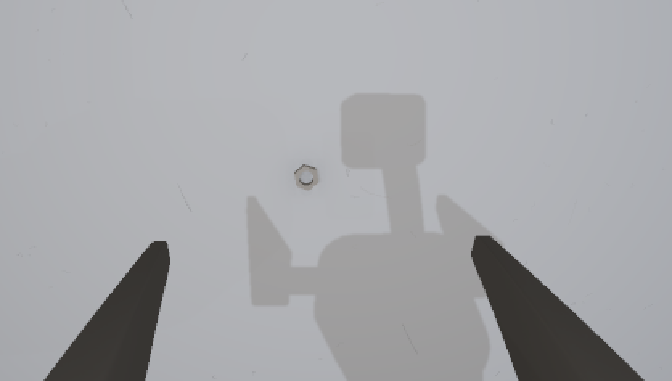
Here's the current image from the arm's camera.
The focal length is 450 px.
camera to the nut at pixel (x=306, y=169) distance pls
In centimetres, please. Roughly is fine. 19 cm
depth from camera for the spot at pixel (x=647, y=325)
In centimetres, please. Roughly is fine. 24 cm
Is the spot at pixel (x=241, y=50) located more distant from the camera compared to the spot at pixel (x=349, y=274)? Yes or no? No
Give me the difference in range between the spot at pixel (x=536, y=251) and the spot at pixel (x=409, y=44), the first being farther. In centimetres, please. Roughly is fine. 3 cm
